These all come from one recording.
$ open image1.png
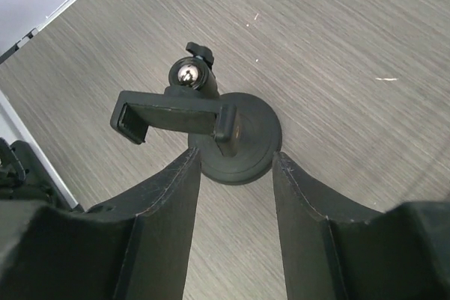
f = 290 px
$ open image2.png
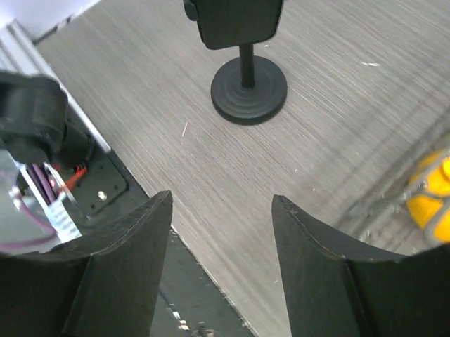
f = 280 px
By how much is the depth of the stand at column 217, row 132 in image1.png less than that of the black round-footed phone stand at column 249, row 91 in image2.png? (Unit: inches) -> 9
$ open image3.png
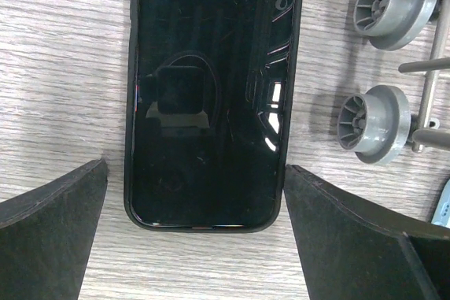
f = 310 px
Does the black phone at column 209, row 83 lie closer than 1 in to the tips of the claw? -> no
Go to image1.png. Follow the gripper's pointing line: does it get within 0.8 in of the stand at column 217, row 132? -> yes
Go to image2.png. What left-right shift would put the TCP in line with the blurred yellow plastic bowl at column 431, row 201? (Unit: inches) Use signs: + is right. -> 8
